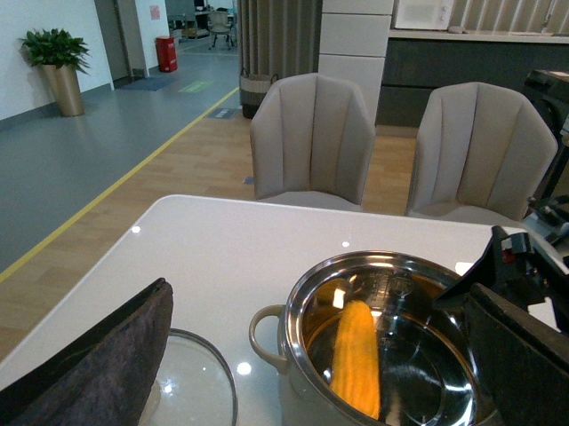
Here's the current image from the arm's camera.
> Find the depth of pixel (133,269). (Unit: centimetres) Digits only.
65.1
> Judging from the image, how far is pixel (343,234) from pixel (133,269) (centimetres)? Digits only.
41.9
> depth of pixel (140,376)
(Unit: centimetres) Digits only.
8.3
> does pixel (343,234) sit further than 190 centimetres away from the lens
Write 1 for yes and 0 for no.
0
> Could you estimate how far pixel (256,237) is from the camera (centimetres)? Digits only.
74.4
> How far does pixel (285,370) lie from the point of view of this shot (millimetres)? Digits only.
341
